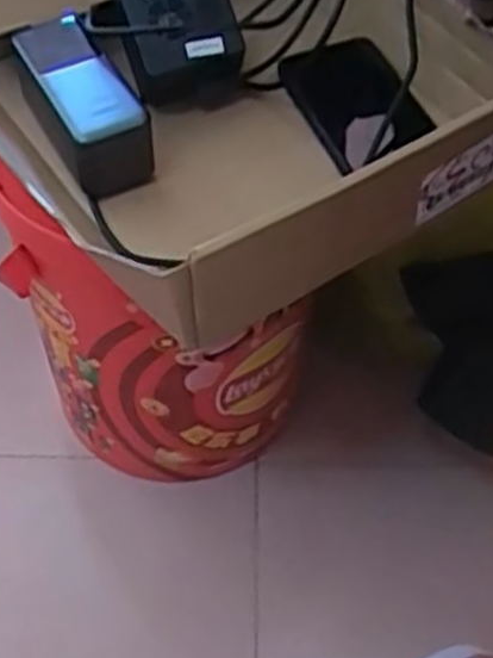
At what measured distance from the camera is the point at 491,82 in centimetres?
62.1

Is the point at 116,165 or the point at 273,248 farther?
the point at 116,165

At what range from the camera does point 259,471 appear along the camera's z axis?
2.867 feet

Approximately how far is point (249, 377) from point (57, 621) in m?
0.318

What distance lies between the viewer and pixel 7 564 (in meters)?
0.867

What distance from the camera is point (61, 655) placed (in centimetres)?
85.0

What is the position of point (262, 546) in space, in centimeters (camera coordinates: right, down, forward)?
(1.5, 20.4, 83.6)

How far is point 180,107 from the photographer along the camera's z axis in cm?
67.5

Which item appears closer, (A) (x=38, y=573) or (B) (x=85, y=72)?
(B) (x=85, y=72)

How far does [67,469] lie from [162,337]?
27.1 cm

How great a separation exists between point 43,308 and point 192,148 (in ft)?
0.560

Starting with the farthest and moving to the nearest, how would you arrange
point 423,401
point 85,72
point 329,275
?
point 423,401
point 85,72
point 329,275

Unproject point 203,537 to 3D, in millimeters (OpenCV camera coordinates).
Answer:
(-42, 200, 854)

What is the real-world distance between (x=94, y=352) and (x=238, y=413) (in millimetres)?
154

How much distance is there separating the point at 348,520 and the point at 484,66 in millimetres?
417

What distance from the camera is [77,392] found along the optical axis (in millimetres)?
793

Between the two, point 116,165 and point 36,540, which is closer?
point 116,165

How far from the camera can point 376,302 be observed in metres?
0.892

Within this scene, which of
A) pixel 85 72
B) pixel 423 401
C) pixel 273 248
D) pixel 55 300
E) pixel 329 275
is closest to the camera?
pixel 273 248

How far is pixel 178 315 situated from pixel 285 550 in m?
0.389

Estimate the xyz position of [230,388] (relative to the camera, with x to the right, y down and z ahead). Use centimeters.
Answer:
(-1.4, 5.0, 75.3)

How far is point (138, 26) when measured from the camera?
63.5 cm

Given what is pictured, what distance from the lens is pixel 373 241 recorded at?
55.8 cm
